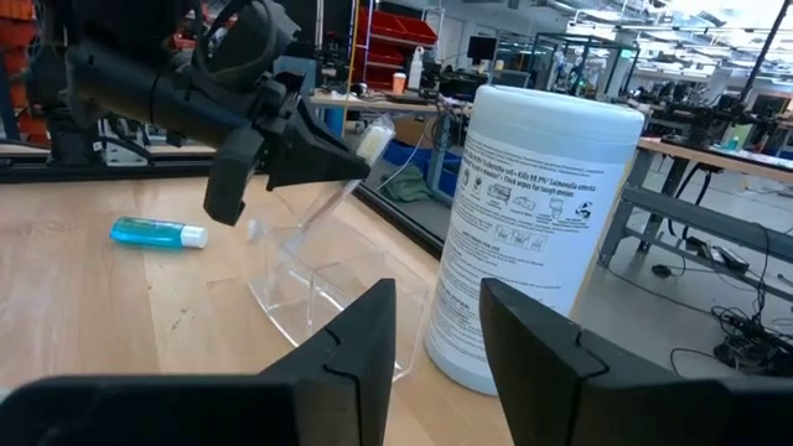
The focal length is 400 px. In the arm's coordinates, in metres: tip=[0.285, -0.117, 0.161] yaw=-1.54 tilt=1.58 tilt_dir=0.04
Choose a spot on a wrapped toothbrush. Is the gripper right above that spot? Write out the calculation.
Wrapped toothbrush: at (325, 197)
Spot straight below the gripper: below the image
Gap right in the image ≈ -0.074 m
Gap up in the image ≈ 0.264 m
Image right, in the arm's axes = (cos(yaw), sin(yaw)) = (cos(-1.54), sin(-1.54)) = (0.031, -1.000)
Image up, in the arm's axes = (-sin(yaw), cos(yaw)) = (1.000, 0.031)
Move = gap right * image right + gap up * image up = -0.074 * (0.031, -1.000) + 0.264 * (1.000, 0.031) = (0.262, 0.082) m
Target = tip + move = (0.285, -0.117) + (0.262, 0.082) = (0.547, -0.035) m
Length of the move = sqrt(0.262^2 + 0.082^2) = 0.275 m
Lined up (within 0.02 m)? 0.275 >= 0.02, so no
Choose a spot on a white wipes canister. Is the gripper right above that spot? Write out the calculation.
White wipes canister: at (533, 236)
Spot straight below the gripper: below the image
Gap right in the image ≈ 0.075 m
Gap up in the image ≈ 0.133 m
Image right, in the arm's axes = (cos(yaw), sin(yaw)) = (cos(-1.54), sin(-1.54)) = (0.031, -1.000)
Image up, in the arm's axes = (-sin(yaw), cos(yaw)) = (1.000, 0.031)
Move = gap right * image right + gap up * image up = 0.075 * (0.031, -1.000) + 0.133 * (1.000, 0.031) = (0.135, -0.071) m
Target = tip + move = (0.285, -0.117) + (0.135, -0.071) = (0.420, -0.188) m
Length of the move = sqrt(0.135^2 + (-0.071)^2) = 0.153 m
Lined up (within 0.02 m)? 0.153 >= 0.02, so no
